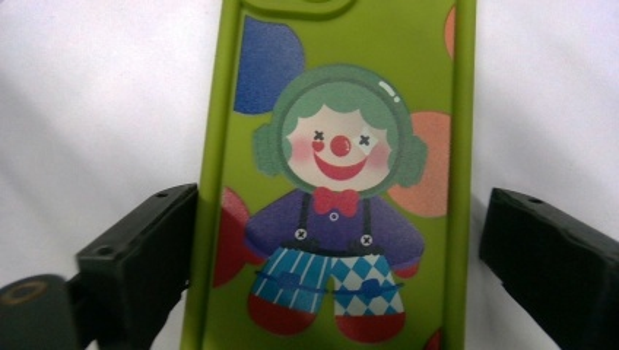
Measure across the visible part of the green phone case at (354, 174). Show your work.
Real size: about 7.5 cm
Edge pixels: (203, 170), (469, 178)
Size in pixels = sqrt((469 - 203)^2 + (178 - 170)^2) = 266 px
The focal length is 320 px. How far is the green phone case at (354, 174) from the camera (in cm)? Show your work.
Distance = focal length * real size / size in pixels = 320 * 7.5 / 266 = 9.0 cm
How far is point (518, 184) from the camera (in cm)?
9.9
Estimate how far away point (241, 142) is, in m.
0.091
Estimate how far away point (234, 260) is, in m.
0.087
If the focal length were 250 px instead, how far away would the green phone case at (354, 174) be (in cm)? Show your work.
Distance = focal length * real size / size in pixels = 250 * 7.5 / 266 = 7.0 cm
